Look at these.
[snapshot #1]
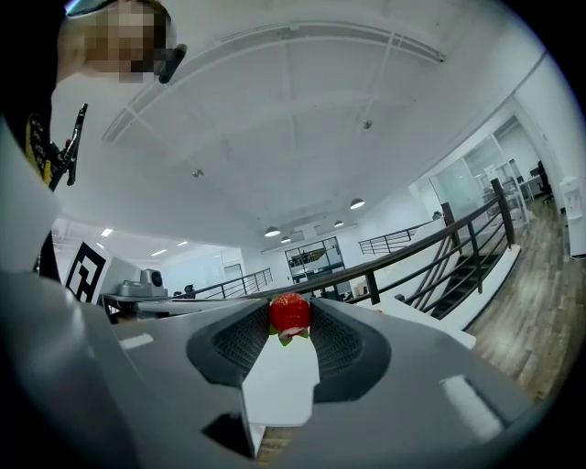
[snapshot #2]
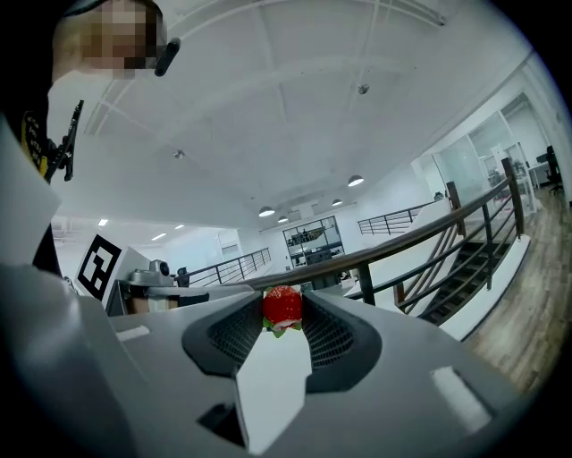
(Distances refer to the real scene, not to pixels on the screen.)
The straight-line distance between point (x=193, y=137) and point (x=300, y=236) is 24ft.
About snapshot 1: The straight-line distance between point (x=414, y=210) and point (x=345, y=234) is 16ft.
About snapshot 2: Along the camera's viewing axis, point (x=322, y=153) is 14ft out.
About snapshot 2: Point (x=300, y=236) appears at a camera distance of 28ft.
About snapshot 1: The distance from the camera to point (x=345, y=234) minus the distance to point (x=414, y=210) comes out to 16ft.
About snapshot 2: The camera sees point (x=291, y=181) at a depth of 18ft.
